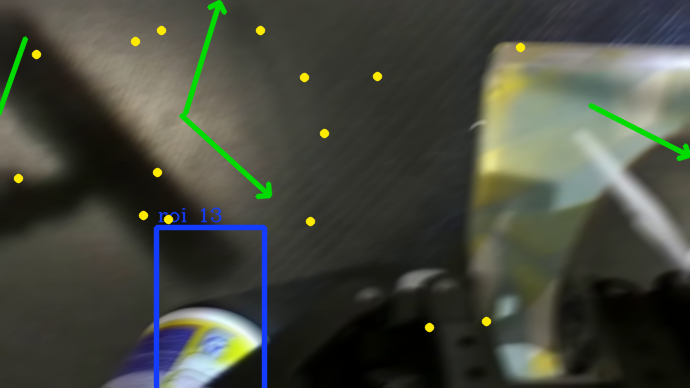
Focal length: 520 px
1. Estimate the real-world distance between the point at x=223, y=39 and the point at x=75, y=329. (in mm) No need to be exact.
276
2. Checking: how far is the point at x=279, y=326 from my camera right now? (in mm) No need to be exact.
406
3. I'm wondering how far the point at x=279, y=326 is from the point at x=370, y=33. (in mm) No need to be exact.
229
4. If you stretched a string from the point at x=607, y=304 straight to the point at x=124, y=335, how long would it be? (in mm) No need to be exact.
411
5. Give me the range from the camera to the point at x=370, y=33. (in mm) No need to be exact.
314
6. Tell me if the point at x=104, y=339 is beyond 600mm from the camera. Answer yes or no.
no
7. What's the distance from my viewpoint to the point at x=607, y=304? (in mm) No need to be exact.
112
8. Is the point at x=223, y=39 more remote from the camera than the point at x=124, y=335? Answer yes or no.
no
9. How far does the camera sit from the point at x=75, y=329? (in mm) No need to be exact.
439
